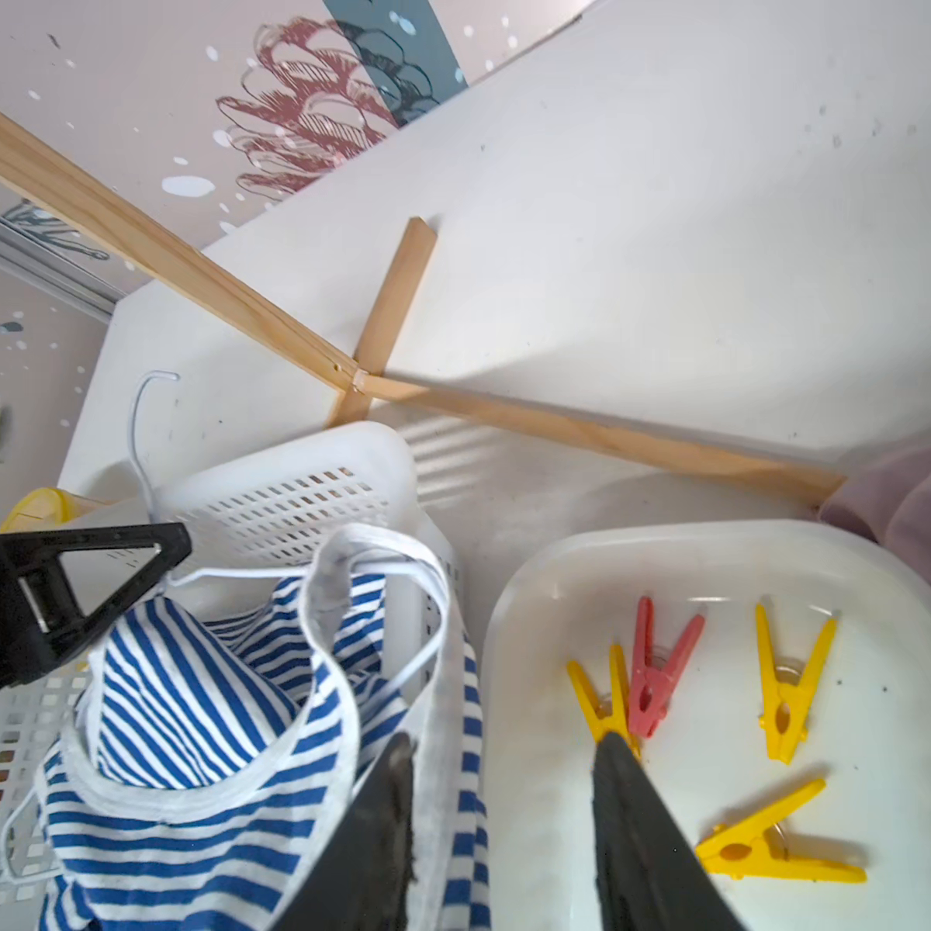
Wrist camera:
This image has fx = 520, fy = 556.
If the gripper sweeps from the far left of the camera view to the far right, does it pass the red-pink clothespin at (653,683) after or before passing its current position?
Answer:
After
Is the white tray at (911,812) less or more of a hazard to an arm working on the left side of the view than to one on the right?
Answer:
Less
